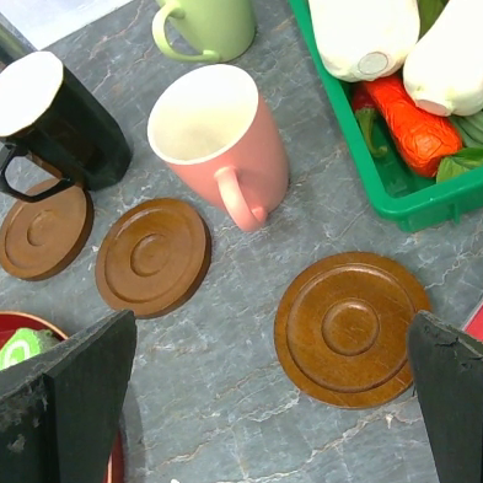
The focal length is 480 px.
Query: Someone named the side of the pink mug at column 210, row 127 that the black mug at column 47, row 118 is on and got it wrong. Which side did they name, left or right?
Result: right
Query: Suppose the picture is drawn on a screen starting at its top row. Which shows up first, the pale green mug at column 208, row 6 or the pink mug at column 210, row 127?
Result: the pale green mug
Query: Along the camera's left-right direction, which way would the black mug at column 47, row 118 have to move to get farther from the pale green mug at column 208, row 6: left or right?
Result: left
